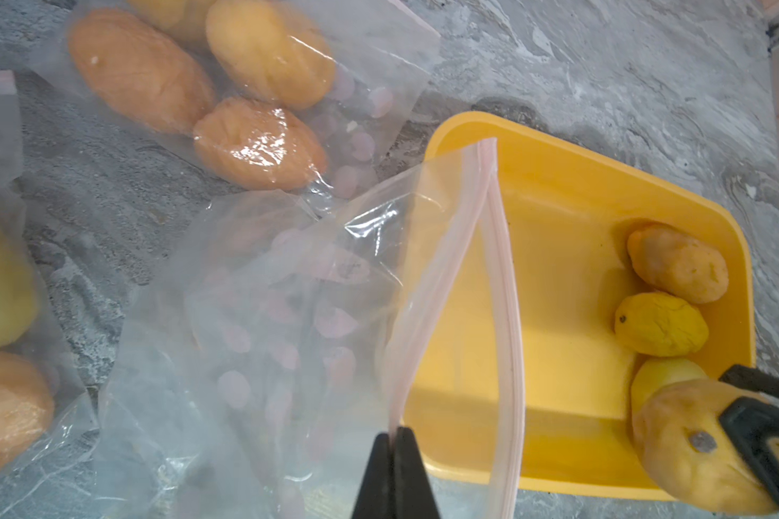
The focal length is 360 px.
Gust hitting the pale smooth potato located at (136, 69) on its outward-facing side: would it move left or right in the photo?
Answer: Right.
If the image were mirrored left to right before planning, on which side, right or left, would the yellow tray located at (578, 199) appear?
Answer: Left.
